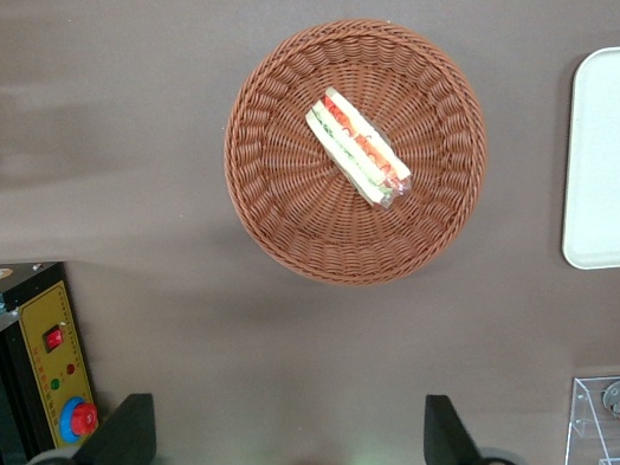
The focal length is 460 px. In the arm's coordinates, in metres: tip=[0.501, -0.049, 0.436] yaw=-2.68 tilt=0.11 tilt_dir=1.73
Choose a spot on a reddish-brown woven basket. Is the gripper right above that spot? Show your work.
Reddish-brown woven basket: at (296, 204)
Spot straight below the gripper: (326, 204)
Gap right in the picture ≈ -0.038 m
Gap up in the picture ≈ 0.001 m
Picture right, in the arm's axes = (cos(yaw), sin(yaw)) = (cos(-2.68), sin(-2.68)) = (-0.895, -0.445)
Picture up, in the arm's axes = (-sin(yaw), cos(yaw)) = (0.445, -0.895)
Move = gap right · picture right + gap up · picture up = -0.038 · (-0.895, -0.445) + 0.001 · (0.445, -0.895) = (0.034, 0.016) m
Target = tip + move = (0.501, -0.049) + (0.034, 0.016) = (0.535, -0.033) m
Distance to move = √(0.034² + 0.016²) = 0.038 m
Lined up (within 0.02 m)? 0.038 ≥ 0.02, so no
